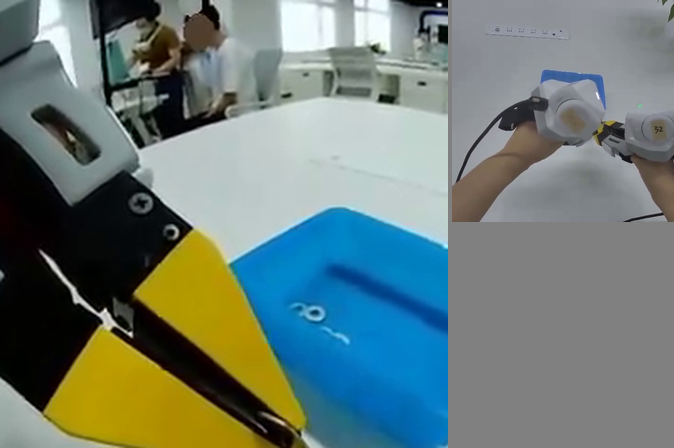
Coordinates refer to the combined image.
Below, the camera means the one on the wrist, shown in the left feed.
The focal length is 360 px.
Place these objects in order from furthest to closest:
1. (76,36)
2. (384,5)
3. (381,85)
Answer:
(384,5) > (76,36) > (381,85)

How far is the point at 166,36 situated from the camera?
2244mm

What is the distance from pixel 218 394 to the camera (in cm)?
7.0

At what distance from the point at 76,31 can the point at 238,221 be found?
13.318ft

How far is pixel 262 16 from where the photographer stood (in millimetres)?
3918

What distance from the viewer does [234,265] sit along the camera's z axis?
0.23 metres

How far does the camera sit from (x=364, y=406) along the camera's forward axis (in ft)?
0.52

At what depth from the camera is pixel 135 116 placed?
2.23 meters

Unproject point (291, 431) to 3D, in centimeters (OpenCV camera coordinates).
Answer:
(1.3, 4.5, 6.7)

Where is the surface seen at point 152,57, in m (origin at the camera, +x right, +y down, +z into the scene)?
(-0.554, -1.136, 2.246)

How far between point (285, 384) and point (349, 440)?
13.1cm

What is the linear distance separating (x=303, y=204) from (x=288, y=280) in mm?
174

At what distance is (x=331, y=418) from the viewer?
173 millimetres

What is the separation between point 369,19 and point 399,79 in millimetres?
3638

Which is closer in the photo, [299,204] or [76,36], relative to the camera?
[299,204]

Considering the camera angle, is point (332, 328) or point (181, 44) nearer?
point (332, 328)

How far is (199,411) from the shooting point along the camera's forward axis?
6.2cm
